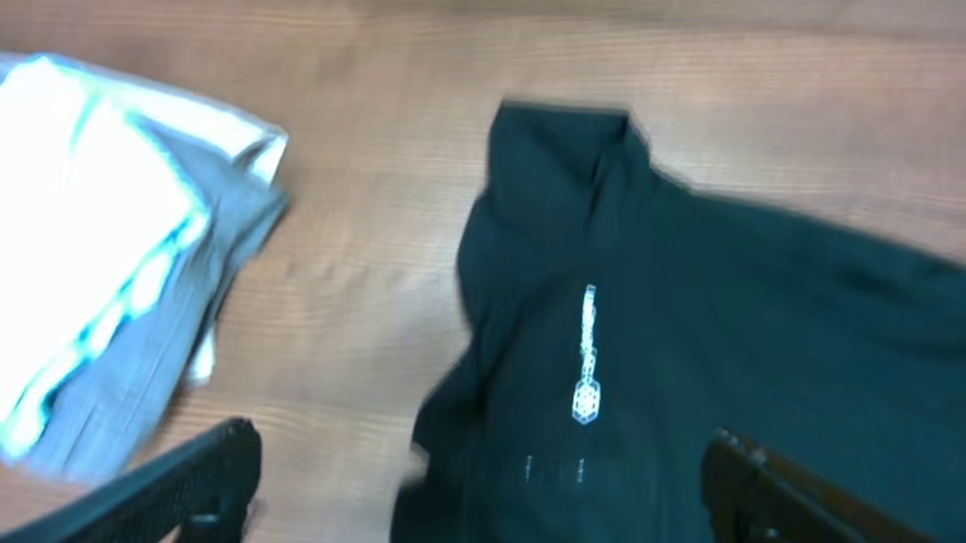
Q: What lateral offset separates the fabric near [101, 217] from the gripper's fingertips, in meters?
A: For the fabric near [101, 217]: 0.275 m left.
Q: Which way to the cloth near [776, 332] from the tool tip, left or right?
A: Should be right.
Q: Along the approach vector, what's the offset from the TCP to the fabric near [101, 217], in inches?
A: Something like 10.1 in.
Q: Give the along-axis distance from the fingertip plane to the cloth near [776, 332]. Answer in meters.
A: Looks like 0.263 m.
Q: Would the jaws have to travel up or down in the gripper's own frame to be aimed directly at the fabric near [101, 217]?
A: Shift down.
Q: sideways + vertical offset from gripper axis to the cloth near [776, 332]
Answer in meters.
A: Shift 0.236 m right and 0.145 m down.
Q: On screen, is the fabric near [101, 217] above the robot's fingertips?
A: Yes.
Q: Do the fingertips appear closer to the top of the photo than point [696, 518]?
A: Yes.
